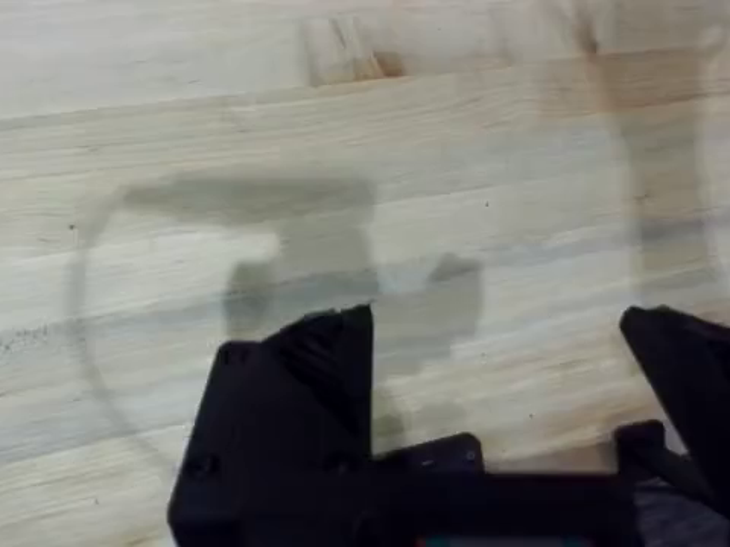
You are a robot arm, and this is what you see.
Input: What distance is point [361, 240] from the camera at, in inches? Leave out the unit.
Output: 16.7
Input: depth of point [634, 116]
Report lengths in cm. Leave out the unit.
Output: 46.0
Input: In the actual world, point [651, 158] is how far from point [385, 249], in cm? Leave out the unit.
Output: 24.4
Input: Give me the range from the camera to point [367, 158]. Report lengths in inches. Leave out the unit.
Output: 16.5
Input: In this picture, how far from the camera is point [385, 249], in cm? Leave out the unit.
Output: 42.8
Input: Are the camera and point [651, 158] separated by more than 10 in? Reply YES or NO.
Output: YES.
